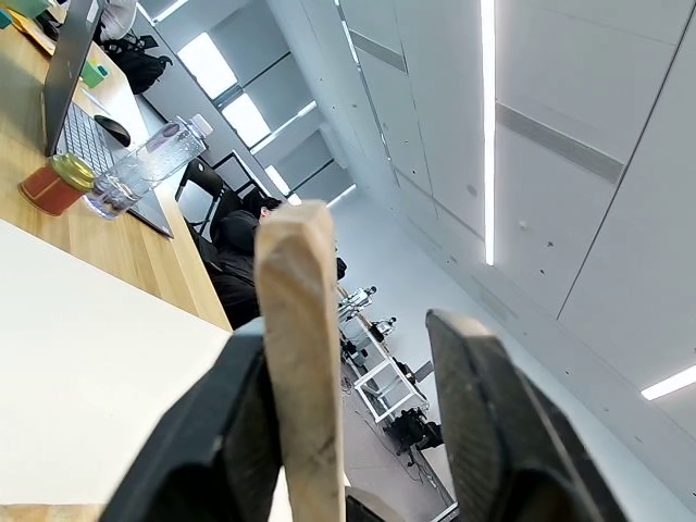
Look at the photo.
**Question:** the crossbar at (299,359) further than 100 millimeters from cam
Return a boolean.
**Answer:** false

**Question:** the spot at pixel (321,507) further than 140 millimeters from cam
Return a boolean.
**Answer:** false

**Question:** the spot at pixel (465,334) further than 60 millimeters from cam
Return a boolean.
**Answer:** true

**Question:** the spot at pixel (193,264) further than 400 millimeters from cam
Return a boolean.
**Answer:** true

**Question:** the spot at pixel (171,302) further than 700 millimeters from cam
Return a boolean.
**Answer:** false

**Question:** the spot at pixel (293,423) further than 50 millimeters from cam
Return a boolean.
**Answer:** true

